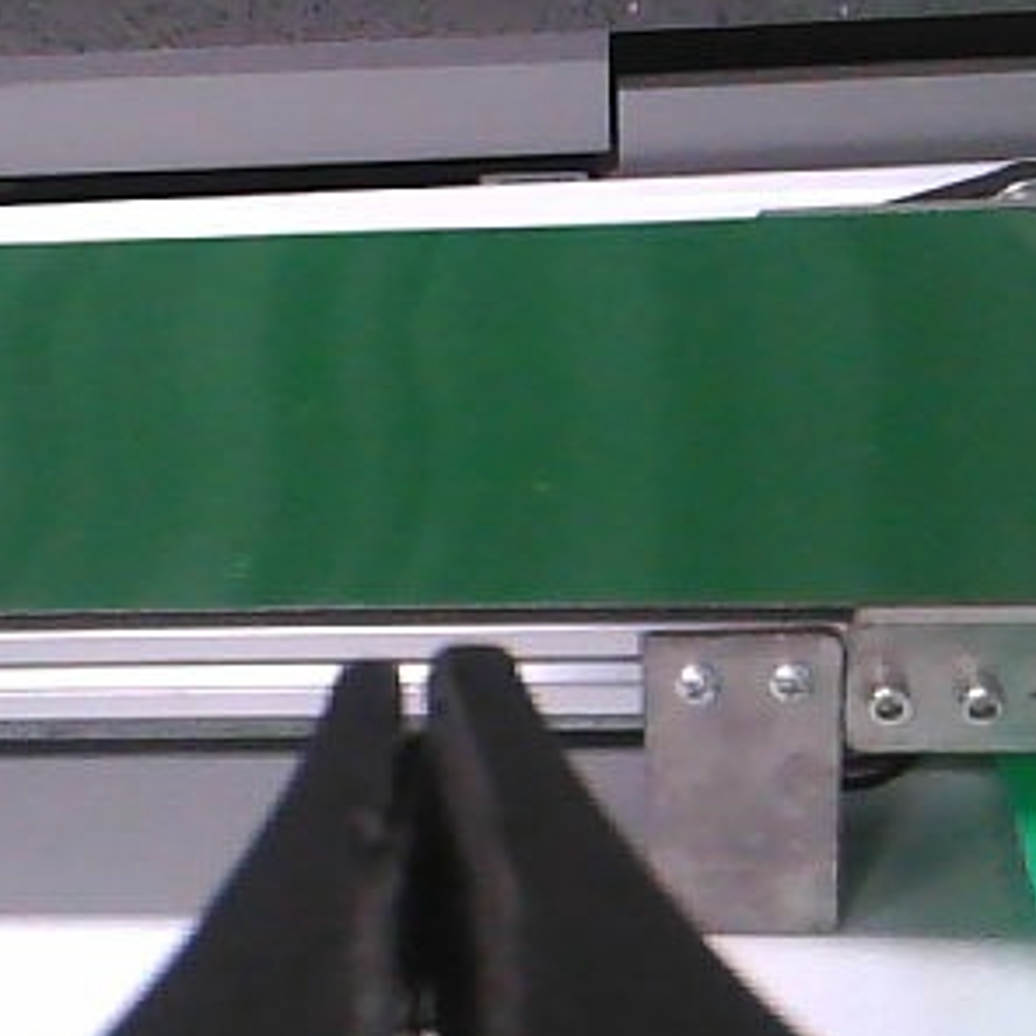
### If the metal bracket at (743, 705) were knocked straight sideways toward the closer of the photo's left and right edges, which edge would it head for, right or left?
right

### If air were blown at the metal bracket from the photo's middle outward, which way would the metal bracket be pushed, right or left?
right

